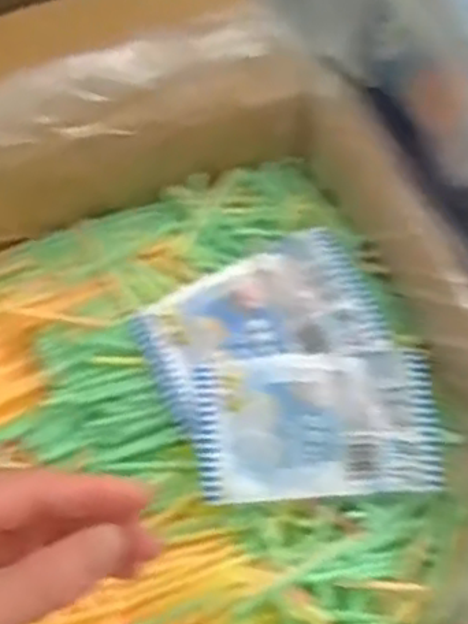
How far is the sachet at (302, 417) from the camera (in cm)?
38.7
